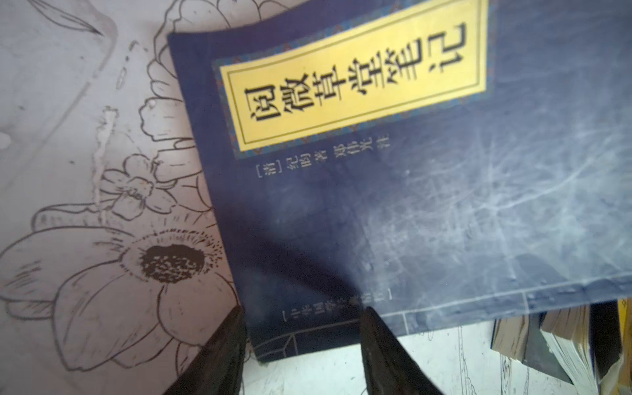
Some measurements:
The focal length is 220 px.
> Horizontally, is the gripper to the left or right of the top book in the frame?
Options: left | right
left
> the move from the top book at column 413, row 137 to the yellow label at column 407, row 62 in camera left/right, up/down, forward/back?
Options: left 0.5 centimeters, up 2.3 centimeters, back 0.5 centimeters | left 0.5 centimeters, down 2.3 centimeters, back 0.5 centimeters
left 0.5 centimeters, up 2.3 centimeters, back 0.5 centimeters
